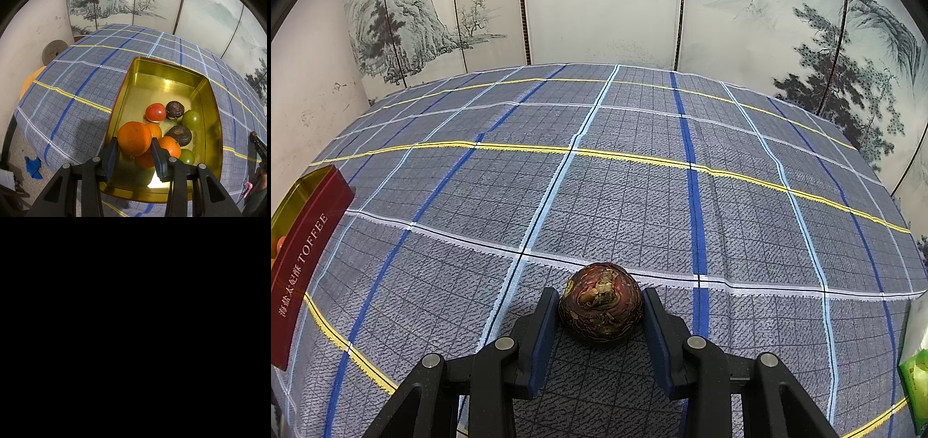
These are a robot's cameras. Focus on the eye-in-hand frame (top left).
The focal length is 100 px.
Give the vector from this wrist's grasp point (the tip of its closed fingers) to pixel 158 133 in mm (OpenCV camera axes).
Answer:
(36, -5, 8)

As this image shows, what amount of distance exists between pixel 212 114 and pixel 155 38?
0.387 meters

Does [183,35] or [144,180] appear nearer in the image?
[144,180]

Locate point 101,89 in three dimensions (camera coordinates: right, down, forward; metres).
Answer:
(-0.067, -0.048, 0.204)

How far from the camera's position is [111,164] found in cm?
7.8

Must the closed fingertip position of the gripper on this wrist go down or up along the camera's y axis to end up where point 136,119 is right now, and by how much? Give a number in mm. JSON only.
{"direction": "up", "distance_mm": 23}

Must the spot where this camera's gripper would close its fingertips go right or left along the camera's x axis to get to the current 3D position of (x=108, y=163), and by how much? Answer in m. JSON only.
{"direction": "left", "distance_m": 0.019}

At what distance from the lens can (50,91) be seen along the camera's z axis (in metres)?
0.197

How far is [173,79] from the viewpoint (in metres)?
0.221

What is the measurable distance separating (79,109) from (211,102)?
26.3cm

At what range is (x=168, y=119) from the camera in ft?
0.594

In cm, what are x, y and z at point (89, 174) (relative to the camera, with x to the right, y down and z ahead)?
(-3.0, 4.3, 5.7)

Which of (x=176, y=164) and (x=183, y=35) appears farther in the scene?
(x=183, y=35)

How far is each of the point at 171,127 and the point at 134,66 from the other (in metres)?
0.142

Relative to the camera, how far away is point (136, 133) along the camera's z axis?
101mm

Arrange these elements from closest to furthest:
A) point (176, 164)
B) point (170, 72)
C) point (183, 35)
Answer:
point (176, 164)
point (170, 72)
point (183, 35)

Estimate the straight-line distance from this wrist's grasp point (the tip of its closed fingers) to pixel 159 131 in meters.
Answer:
0.039

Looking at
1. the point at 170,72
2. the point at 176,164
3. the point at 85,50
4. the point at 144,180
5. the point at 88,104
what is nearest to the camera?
the point at 176,164

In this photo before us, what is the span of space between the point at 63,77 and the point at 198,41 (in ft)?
3.188

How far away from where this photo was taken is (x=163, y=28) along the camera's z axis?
2.139ft

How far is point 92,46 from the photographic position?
0.300 meters

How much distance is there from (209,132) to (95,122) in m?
0.214

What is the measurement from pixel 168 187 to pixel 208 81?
225 mm

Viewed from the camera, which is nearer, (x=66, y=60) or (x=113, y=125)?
(x=113, y=125)

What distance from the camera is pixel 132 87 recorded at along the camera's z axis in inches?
8.21

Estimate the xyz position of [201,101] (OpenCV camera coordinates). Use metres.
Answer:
(0.160, -0.025, 0.201)

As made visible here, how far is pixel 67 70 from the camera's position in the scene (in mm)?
233
